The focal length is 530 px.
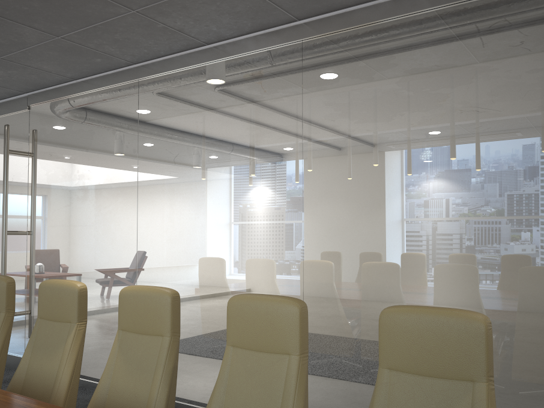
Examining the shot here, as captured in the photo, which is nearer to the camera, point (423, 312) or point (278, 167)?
point (423, 312)

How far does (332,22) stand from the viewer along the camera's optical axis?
4.36 m

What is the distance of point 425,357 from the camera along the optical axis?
6.77 ft

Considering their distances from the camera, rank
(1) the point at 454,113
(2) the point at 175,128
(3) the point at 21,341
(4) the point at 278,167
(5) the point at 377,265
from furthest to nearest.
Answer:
(3) the point at 21,341, (2) the point at 175,128, (4) the point at 278,167, (5) the point at 377,265, (1) the point at 454,113

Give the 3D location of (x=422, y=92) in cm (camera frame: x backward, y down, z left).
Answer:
(-395, -82, -111)

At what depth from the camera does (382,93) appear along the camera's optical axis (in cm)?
412

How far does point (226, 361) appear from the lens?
2.57 m

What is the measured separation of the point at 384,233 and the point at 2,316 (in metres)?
2.83

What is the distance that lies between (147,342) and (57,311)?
0.83 metres

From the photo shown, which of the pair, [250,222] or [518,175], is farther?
[250,222]

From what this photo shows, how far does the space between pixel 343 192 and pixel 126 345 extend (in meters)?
2.09

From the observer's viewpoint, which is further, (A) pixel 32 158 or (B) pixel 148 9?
(A) pixel 32 158

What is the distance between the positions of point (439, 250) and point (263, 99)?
2009mm

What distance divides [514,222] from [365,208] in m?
1.06

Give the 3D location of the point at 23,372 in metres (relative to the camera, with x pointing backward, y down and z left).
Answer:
(-3.36, 1.08, 1.59)

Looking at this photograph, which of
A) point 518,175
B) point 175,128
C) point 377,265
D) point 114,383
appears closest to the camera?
point 114,383

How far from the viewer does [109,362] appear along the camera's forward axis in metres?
2.98

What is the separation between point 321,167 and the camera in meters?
4.38

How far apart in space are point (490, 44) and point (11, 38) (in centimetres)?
408

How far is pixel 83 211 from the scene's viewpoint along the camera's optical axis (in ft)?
19.8

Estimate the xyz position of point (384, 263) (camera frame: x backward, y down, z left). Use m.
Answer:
(-4.04, 0.45, -0.85)

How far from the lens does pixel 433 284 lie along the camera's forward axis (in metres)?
3.83

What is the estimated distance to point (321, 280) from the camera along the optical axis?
14.2ft
